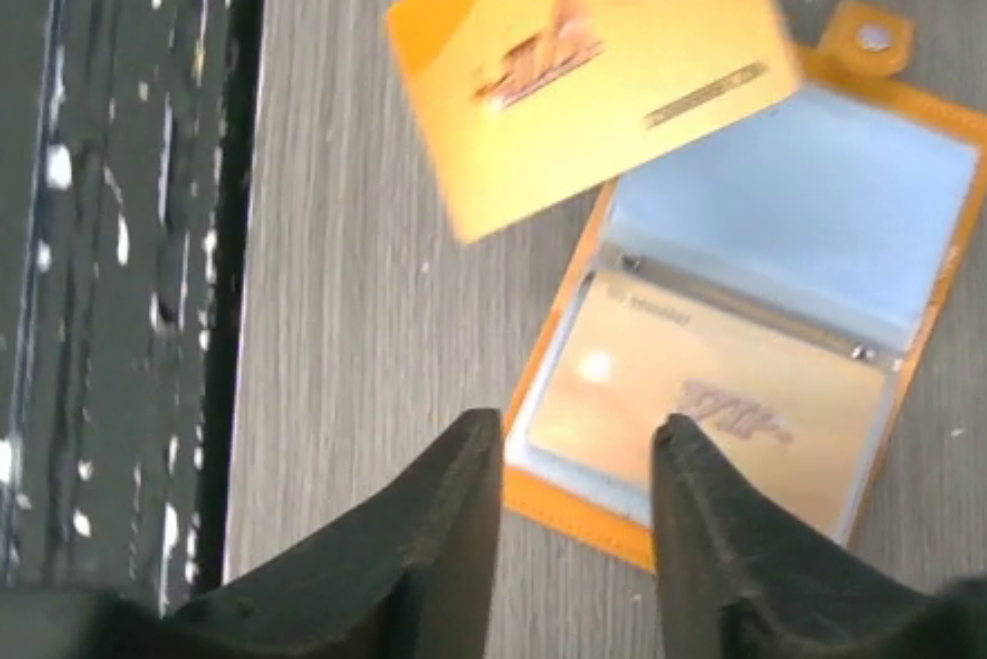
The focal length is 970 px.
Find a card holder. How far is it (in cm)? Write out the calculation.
Location: (769, 255)
Endpoints: (589, 219), (919, 351)
Size in the image = √((919 − 589)² + (351 − 219)²) = 355 px
True size ≈ 10.1 cm
Distance from the camera = focal length × true size ÷ size in the image = 970 × 10.1 ÷ 355 = 27.6 cm
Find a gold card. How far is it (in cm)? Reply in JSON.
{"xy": [577, 70], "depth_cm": 18.1}
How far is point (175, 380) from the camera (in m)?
0.30
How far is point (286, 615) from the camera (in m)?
0.07
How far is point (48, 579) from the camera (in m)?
0.29
